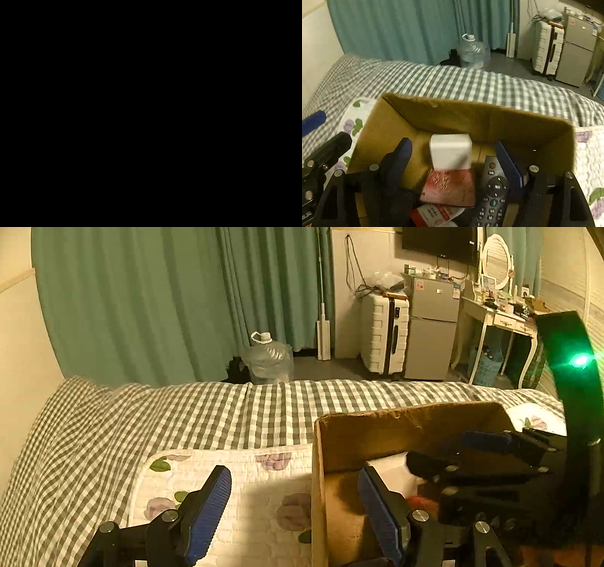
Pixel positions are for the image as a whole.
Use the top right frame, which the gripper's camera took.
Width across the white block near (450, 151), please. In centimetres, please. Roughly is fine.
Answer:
5 cm
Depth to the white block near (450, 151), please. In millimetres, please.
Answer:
164 mm
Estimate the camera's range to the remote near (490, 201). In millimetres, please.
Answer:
124 mm
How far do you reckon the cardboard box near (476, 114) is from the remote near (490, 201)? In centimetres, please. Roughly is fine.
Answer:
10 cm
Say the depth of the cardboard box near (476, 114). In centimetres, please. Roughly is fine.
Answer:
13 cm
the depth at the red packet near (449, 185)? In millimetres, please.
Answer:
150 mm
